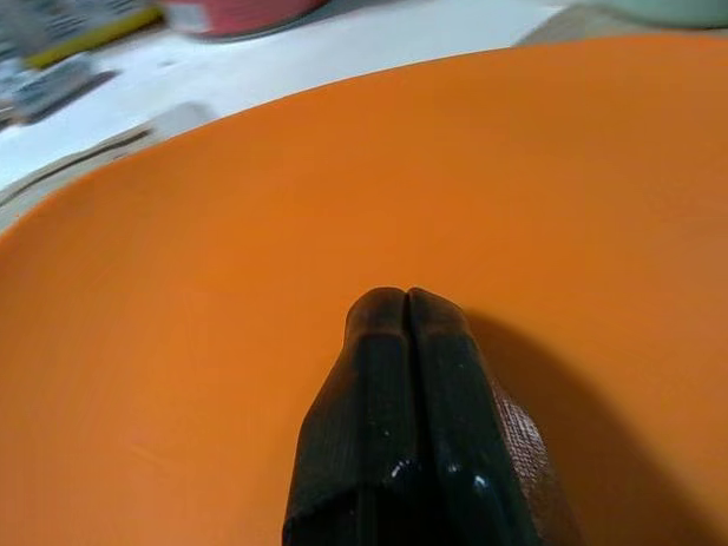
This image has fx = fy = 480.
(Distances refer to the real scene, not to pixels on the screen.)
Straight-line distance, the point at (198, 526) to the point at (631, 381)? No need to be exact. 0.08m
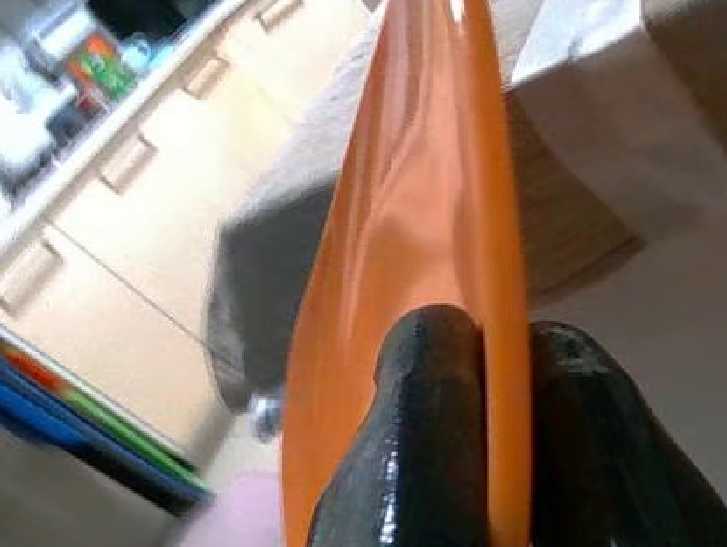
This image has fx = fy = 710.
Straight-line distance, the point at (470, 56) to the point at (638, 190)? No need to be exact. 0.10m
